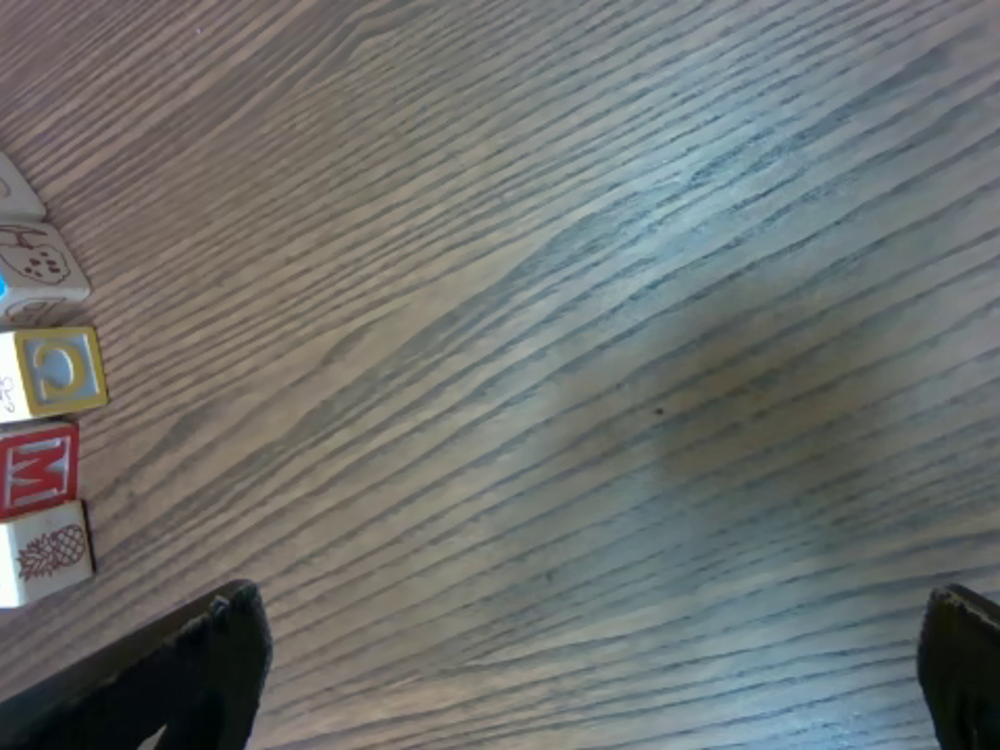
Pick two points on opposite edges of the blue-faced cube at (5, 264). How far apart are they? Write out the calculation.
True size ≈ 3.6 cm
Edges: (0, 220), (13, 325)
Size in the image = √((13 - 0)² + (325 - 220)²) = 106 px
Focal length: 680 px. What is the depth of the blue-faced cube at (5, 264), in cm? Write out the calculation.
Depth = focal length · true size / size in the image = 680 · 3.6 / 106 = 23.1 cm
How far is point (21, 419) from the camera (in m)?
0.224
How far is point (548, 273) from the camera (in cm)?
21.0
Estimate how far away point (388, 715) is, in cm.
24.0
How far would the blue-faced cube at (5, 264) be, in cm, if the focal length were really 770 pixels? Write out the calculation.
Depth = focal length · true size / size in the image = 770 · 3.6 / 106 = 26.2 cm
